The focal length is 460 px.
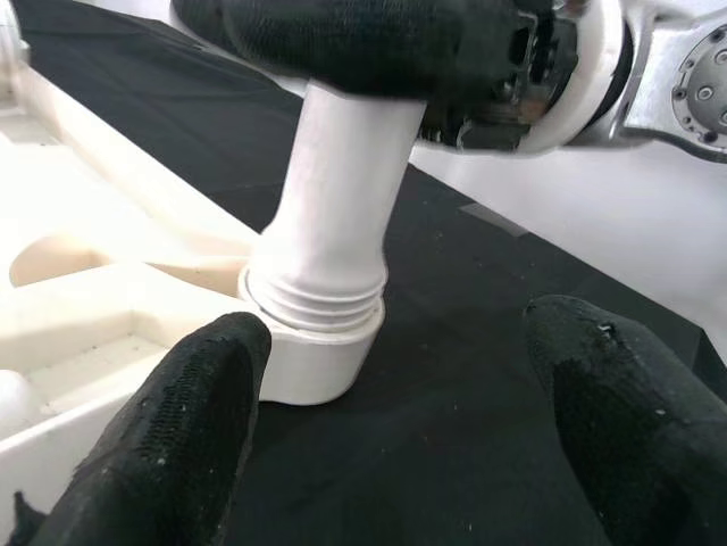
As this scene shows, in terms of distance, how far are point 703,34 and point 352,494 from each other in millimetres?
198

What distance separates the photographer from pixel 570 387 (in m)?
0.078

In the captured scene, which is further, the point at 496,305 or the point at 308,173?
the point at 496,305

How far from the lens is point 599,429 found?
0.233 ft

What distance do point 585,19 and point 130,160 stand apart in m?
0.212

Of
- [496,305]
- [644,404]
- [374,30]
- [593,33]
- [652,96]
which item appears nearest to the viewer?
[644,404]

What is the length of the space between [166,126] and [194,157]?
0.199ft

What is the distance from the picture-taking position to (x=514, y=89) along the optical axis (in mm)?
122

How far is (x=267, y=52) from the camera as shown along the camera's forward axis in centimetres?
9.1

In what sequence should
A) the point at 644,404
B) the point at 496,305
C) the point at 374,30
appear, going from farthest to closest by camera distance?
the point at 496,305 > the point at 374,30 > the point at 644,404

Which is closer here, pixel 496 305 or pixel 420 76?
pixel 420 76

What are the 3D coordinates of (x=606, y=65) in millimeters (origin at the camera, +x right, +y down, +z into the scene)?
(73, -65, 143)

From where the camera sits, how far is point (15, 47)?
0.265m

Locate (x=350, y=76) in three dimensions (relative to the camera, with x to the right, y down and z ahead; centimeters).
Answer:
(-0.5, -4.0, 9.5)

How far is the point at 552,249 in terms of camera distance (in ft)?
1.301

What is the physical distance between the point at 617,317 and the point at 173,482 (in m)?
0.073

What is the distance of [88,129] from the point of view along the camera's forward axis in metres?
0.255

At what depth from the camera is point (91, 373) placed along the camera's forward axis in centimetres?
15.3

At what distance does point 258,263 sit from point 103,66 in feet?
1.367

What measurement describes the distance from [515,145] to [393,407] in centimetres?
11.3

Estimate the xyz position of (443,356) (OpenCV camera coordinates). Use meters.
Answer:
(0.035, 0.042, 0.230)

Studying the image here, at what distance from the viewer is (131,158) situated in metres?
0.234

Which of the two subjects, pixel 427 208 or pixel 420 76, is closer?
pixel 420 76
